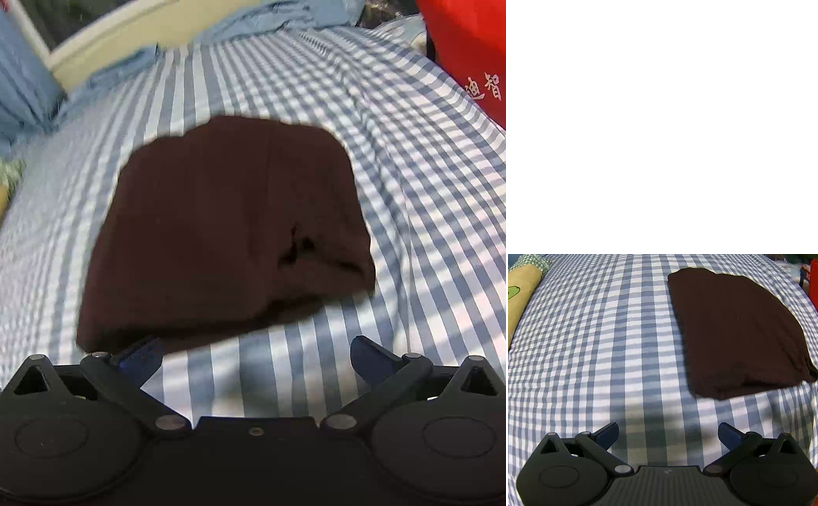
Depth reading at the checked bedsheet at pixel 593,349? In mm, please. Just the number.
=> 309
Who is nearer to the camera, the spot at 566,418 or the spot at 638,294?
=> spot at 566,418
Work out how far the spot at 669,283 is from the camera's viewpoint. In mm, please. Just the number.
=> 368
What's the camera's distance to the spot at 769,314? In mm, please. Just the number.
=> 300
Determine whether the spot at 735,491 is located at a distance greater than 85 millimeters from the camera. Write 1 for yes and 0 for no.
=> 0
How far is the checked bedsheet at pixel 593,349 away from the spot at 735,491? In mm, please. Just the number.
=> 337
